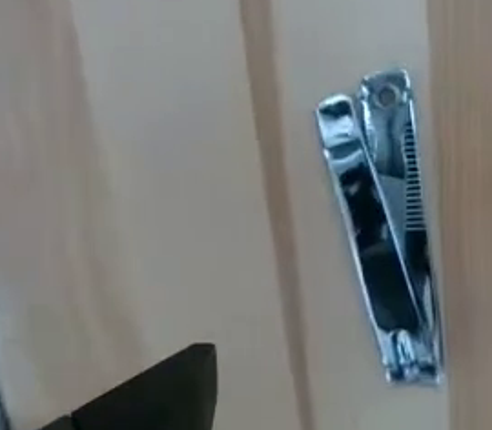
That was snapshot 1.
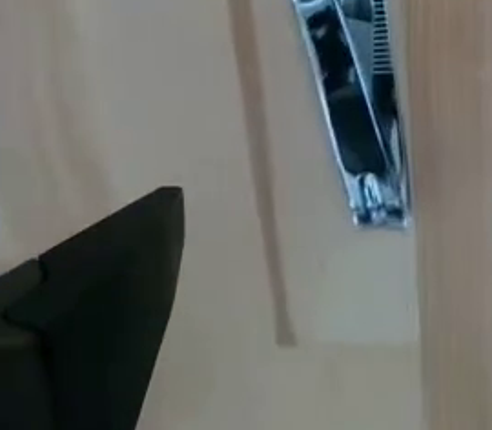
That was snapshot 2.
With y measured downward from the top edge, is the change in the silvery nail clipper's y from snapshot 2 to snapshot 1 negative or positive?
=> Positive.
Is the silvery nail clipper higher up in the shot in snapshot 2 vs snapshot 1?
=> Yes.
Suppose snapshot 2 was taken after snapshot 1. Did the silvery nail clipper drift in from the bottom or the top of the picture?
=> The bottom.
